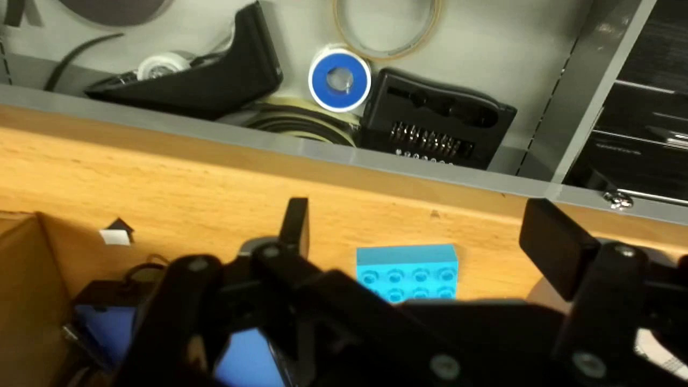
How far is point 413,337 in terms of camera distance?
0.073 metres

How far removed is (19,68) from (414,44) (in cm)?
38.4

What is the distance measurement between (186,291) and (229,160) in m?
0.190

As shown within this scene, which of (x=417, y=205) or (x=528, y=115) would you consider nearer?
(x=417, y=205)

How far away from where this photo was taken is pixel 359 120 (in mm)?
409

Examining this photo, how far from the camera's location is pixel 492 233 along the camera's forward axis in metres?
0.282

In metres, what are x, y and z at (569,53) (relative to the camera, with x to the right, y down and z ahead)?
(0.213, -0.135, 0.376)

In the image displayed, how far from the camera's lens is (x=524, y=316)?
91mm

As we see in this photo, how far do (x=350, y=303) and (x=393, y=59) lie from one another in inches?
13.02

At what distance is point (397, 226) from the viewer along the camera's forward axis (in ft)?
0.923

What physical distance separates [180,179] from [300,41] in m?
0.187

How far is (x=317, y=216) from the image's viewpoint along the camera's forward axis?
0.920 ft

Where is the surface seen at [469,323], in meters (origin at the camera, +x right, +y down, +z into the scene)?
(0.028, 0.029, 0.089)

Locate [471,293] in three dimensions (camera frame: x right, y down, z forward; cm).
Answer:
(9.9, 7.8, 31.4)

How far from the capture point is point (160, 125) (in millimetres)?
304

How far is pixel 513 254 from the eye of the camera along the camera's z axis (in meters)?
0.292

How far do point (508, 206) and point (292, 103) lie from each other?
0.747 feet

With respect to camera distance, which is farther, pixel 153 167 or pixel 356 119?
pixel 356 119

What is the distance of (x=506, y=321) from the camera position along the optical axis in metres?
0.089

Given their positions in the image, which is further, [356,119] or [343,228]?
[356,119]

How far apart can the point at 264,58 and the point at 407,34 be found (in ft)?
0.446
